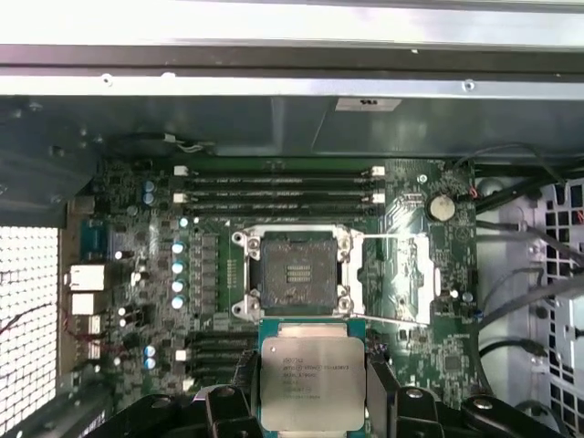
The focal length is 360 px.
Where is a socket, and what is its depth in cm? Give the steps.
Location: (295, 274)
Endpoints: (245, 272), (357, 272)
Size in the image = 357 − 245 = 112 px
Real size ≈ 8.5 cm
Distance from the camera = focal length × real size / size in the image = 360 × 8.5 / 112 = 27.3 cm
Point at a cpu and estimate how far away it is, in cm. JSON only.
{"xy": [311, 378], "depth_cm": 14.8}
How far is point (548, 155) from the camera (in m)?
0.278
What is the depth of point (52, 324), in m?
0.234
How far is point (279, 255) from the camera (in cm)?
28.0
